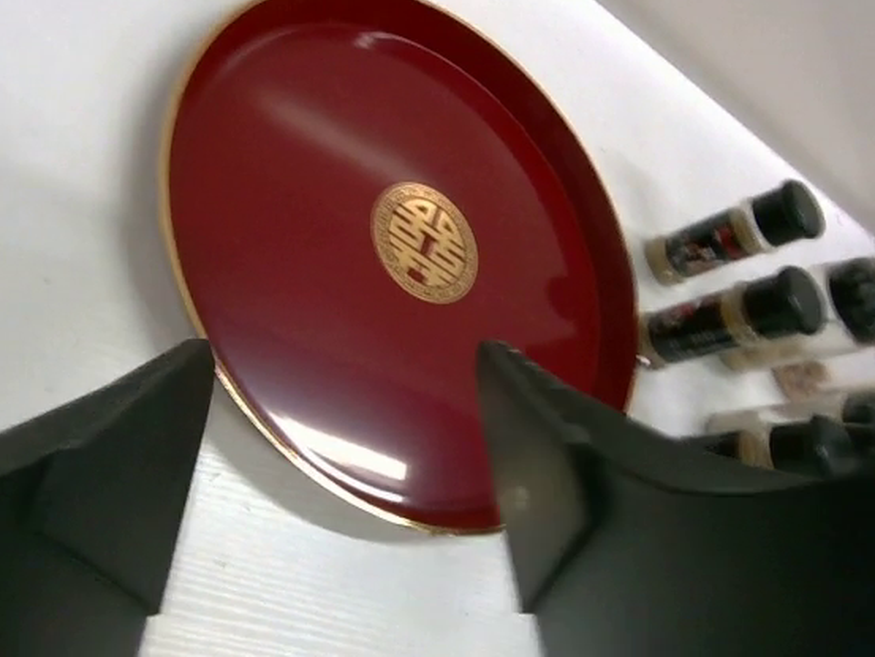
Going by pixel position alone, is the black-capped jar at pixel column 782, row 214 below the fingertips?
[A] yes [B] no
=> [B]
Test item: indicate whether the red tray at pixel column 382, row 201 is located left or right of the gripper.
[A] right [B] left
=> [A]
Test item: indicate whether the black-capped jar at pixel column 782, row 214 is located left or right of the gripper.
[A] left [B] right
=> [B]
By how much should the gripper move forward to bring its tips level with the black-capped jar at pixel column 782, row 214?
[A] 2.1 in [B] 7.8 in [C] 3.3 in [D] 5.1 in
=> [B]
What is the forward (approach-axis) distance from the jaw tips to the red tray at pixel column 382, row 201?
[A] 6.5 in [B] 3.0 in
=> [A]
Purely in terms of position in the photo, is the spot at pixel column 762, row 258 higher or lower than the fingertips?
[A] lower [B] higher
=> [B]
